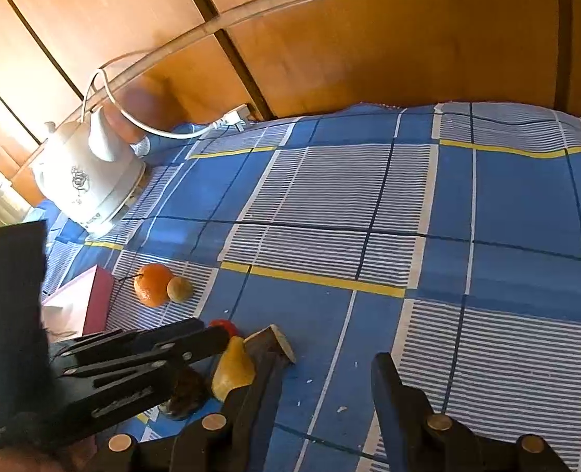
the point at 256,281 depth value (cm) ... 26
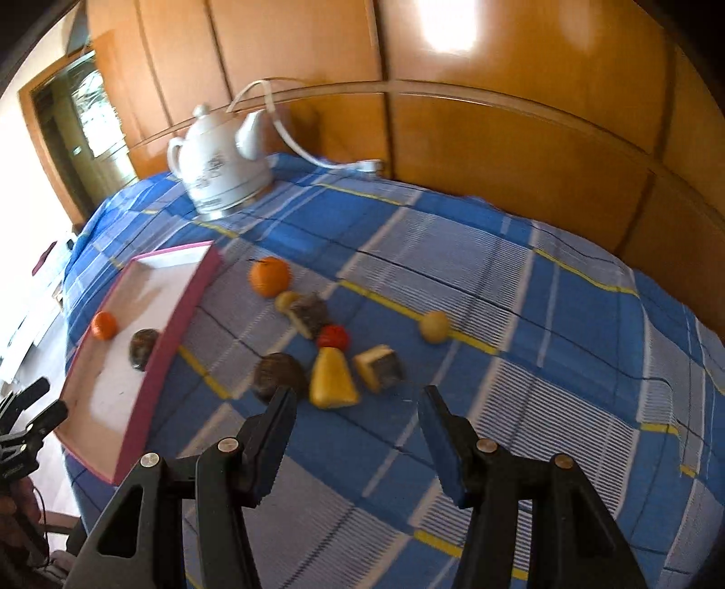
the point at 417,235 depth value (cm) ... 31
